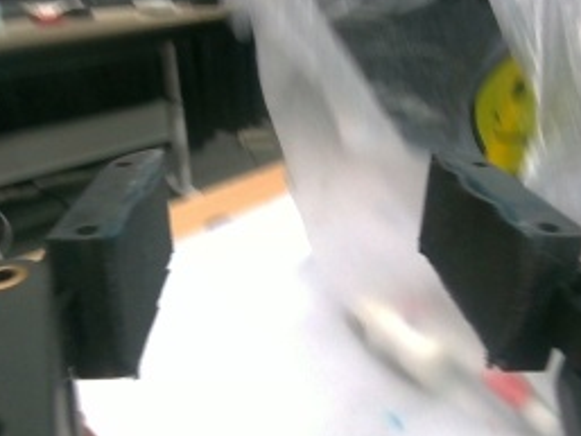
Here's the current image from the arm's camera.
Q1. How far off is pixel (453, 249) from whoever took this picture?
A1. 0.102 m.

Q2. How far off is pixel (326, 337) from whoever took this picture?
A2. 0.359 m.

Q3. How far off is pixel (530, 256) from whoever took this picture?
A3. 0.079 m.

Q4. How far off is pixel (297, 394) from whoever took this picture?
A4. 0.320 m.

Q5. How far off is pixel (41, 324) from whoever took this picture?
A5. 0.063 m.

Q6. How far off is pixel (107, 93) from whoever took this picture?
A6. 1.655 m.

